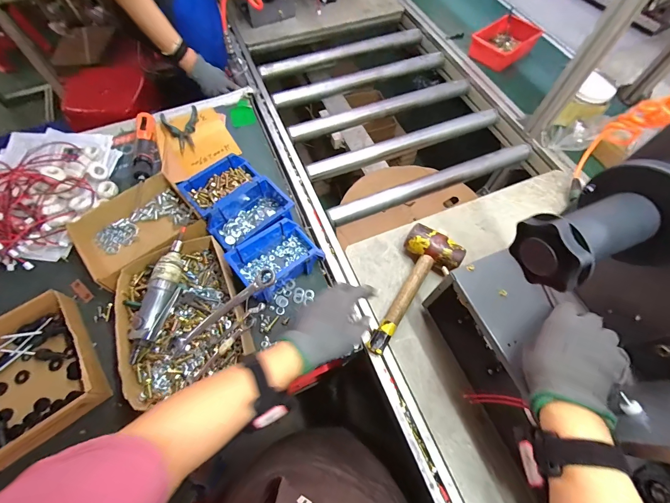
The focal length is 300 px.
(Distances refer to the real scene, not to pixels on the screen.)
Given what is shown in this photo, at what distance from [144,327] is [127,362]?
2.55 inches

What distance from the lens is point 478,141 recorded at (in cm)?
149.2

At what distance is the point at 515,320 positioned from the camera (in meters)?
0.41

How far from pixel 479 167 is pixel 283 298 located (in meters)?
0.60

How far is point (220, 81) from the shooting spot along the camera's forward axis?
2.790ft

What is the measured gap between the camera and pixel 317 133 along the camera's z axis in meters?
0.87

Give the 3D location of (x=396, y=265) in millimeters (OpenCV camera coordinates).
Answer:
(131, 31, 642)

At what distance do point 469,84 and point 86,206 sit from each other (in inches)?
42.02

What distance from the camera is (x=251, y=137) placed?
0.76 m

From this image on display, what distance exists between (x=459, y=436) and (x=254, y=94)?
927mm

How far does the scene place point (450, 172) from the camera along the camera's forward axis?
2.561 ft

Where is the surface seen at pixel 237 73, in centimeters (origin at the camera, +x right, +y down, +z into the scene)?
(-27.4, -50.1, 85.7)

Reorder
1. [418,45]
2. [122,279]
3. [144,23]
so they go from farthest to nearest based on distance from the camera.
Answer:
[418,45] > [144,23] > [122,279]

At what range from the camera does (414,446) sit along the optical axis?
49.4cm

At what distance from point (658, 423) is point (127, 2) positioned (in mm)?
1163

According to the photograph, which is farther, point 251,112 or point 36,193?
point 251,112

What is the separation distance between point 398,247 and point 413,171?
408 millimetres

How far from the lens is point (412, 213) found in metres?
0.90

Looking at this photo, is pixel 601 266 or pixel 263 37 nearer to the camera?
pixel 601 266

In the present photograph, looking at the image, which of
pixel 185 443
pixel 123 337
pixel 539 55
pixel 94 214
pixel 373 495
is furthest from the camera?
pixel 539 55

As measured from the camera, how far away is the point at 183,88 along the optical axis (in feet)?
4.24

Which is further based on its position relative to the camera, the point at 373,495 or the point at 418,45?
the point at 418,45

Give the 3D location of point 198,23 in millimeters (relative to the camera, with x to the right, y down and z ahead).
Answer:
(-390, -649, 868)
